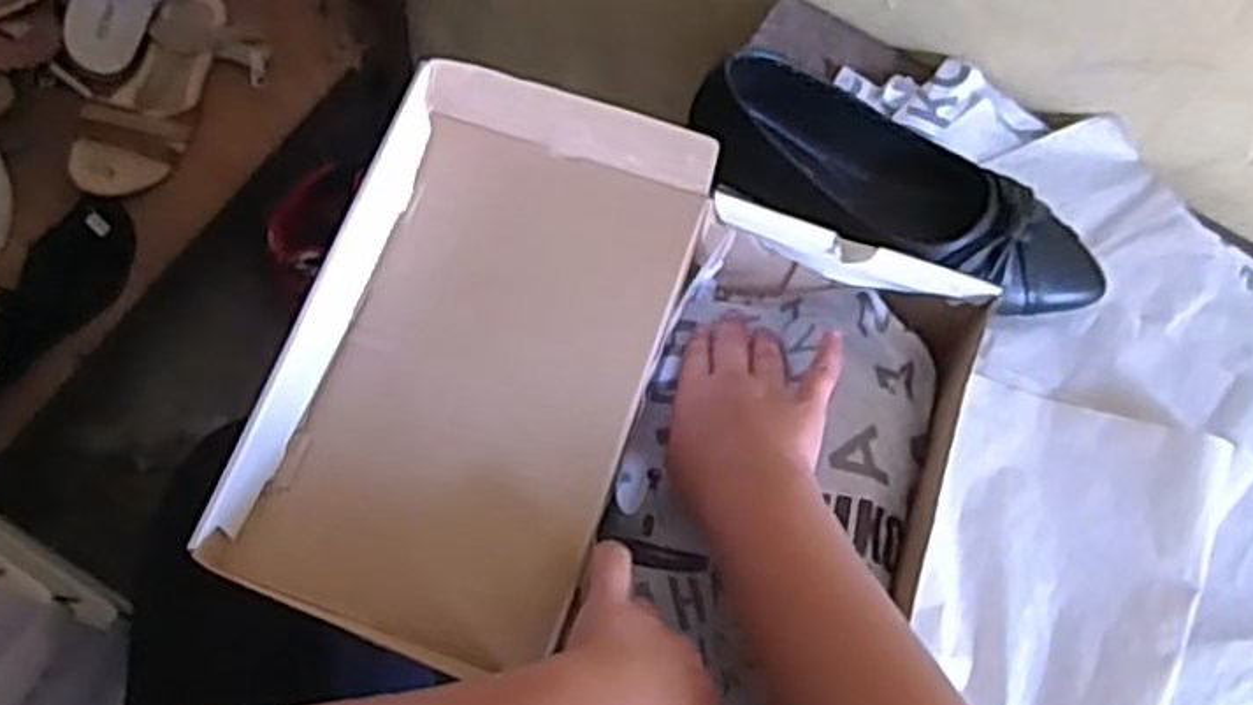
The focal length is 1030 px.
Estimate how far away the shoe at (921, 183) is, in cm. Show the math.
Opposite edges: (693, 97), (1105, 291)
True size parallel to the image plane ≈ 26.9 cm
Apparent size = √((1105 - 693)² + (291 - 97)²) = 455 px
Depth = focal length × true size / apparent size = 1030 × 26.9 / 455 = 60.9 cm
